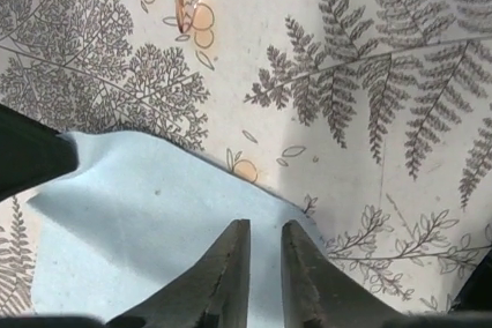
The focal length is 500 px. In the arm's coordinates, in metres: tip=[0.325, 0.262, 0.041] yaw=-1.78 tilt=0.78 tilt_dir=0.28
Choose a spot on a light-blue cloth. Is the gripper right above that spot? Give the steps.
Light-blue cloth: at (138, 211)
Where the gripper would land: (308, 199)
Offset right in the picture ≈ -0.079 m
Offset up in the picture ≈ -0.015 m
Picture right, in the arm's axes = (cos(yaw), sin(yaw)) = (cos(-1.78), sin(-1.78)) = (-0.208, -0.978)
Picture up, in the arm's axes = (-sin(yaw), cos(yaw)) = (0.978, -0.208)
Move = offset right · picture right + offset up · picture up = -0.079 · (-0.208, -0.978) + (-0.015) · (0.978, -0.208) = (0.002, 0.080) m
Target = tip + move = (0.325, 0.262) + (0.002, 0.080) = (0.327, 0.342) m
Distance to move = √(0.002² + 0.080²) = 0.080 m
Lined up (within 0.02 m)? 0.080 ≥ 0.02, so no
